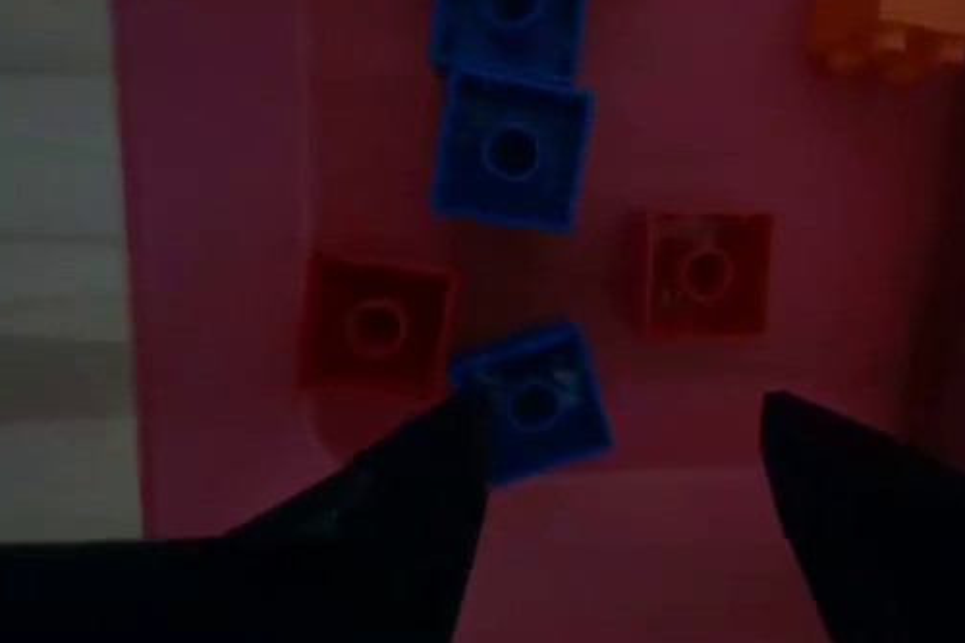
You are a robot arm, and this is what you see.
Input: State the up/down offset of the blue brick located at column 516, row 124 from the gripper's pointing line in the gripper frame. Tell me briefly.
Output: Shift 4.4 cm up to line up.
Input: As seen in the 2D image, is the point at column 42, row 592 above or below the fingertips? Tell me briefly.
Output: The point at column 42, row 592 appears below the fingertips in the 2D image.
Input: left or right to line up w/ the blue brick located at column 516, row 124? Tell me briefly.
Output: Easy: left.
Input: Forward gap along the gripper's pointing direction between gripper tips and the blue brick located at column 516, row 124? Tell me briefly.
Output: It's 4.7 cm.
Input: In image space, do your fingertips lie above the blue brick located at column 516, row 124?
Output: No.
